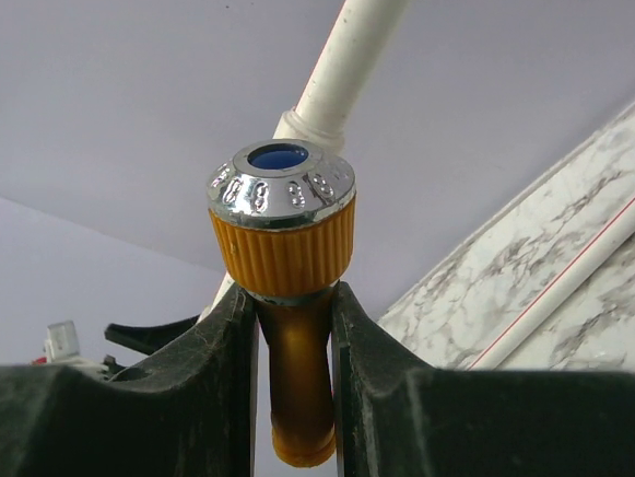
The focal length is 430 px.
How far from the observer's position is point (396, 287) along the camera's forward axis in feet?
2.962

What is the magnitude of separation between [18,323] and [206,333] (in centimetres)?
80.6

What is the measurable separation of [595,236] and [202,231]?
645 millimetres

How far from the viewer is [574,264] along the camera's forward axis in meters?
0.483

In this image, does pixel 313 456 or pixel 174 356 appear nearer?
pixel 174 356

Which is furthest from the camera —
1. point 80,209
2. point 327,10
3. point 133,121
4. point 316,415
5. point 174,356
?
point 80,209

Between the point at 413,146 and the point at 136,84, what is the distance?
40.6 centimetres

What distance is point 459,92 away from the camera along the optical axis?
0.551 m

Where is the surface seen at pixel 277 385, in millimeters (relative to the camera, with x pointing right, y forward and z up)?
(-12, 125, -43)

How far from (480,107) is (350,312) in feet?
1.746

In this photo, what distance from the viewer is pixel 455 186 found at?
67.2 centimetres

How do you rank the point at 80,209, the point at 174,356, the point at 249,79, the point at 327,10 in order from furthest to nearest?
the point at 80,209 → the point at 249,79 → the point at 327,10 → the point at 174,356

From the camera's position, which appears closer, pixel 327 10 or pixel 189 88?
pixel 327 10

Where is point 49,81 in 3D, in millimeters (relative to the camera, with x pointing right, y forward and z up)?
(-392, 615, 229)

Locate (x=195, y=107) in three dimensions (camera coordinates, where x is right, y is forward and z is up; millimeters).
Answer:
(-178, 618, 190)

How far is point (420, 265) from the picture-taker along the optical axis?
83.5 centimetres

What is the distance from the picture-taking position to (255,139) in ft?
2.129

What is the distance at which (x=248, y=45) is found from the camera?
21.08 inches

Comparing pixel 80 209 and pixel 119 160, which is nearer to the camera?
pixel 119 160

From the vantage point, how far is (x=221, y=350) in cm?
8.7

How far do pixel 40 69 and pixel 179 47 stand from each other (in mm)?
225

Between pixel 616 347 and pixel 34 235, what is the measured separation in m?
0.943

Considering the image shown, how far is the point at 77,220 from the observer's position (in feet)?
2.832
